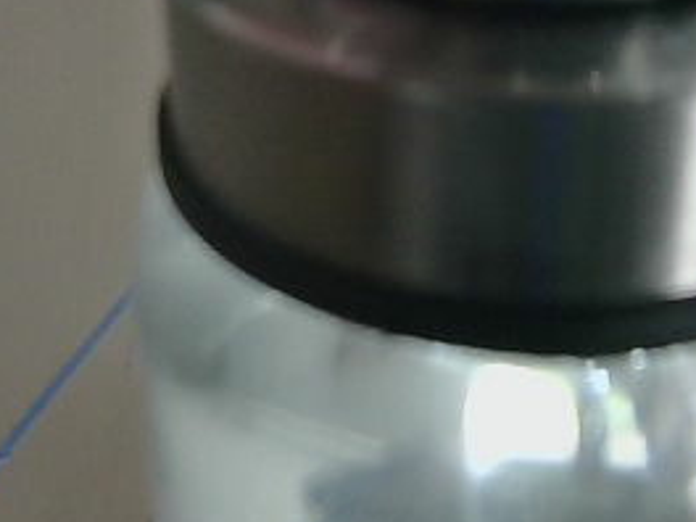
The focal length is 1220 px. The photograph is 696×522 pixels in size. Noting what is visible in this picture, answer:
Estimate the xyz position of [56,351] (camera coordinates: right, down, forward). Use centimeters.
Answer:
(-13.0, 4.0, 55.4)

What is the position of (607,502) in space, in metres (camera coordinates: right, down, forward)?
(0.055, 0.051, 0.268)

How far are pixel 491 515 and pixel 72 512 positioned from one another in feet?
1.404

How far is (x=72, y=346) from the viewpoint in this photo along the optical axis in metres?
0.577

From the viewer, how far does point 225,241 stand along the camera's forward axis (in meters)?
0.311

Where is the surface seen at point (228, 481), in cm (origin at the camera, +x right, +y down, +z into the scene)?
(-2.6, 4.8, 27.5)

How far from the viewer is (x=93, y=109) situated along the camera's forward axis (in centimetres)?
52.4

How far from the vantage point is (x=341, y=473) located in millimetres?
261

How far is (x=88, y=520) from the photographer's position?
67.3cm

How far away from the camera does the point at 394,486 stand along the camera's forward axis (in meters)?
0.258

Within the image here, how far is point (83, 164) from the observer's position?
0.527 m

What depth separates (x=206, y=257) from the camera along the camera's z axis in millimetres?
315

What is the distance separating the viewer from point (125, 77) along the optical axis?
55.1 cm
